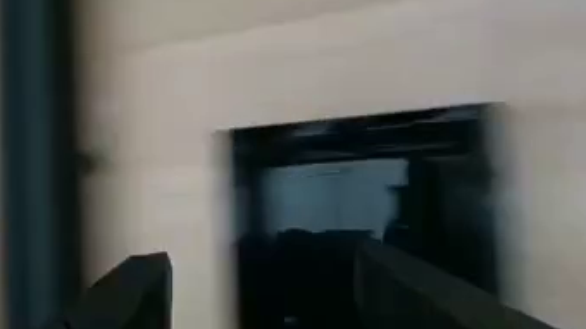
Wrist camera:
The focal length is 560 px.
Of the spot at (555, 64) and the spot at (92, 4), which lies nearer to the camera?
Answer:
spot at (555, 64)
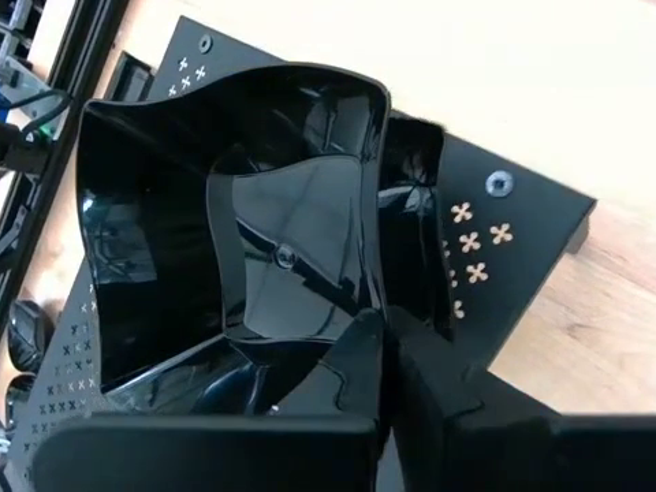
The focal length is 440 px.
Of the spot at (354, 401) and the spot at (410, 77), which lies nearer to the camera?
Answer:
spot at (354, 401)
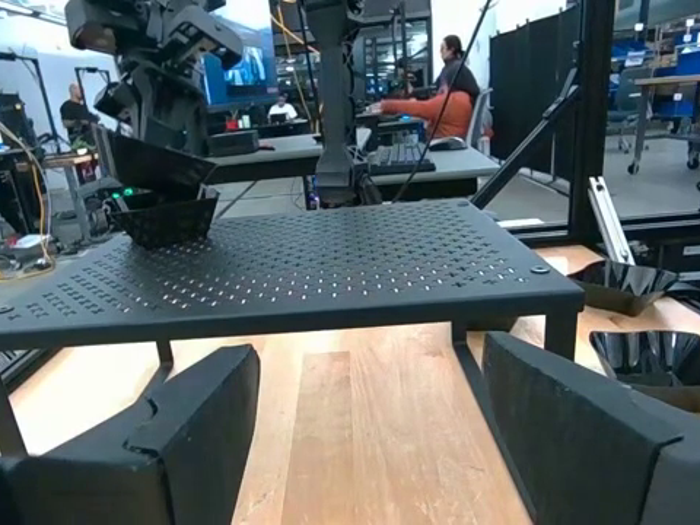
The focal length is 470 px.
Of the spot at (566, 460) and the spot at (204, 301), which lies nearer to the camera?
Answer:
spot at (566, 460)
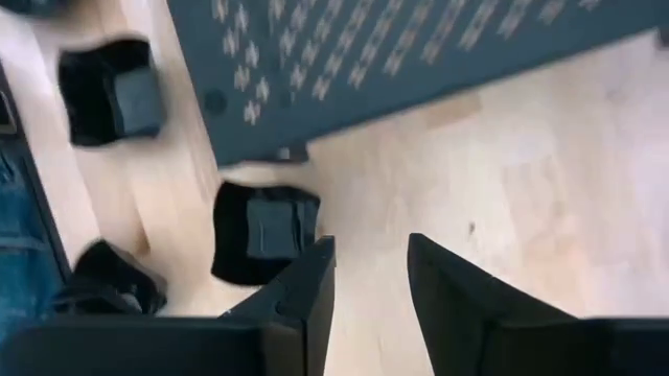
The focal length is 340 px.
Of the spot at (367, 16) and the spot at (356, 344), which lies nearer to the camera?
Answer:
spot at (367, 16)
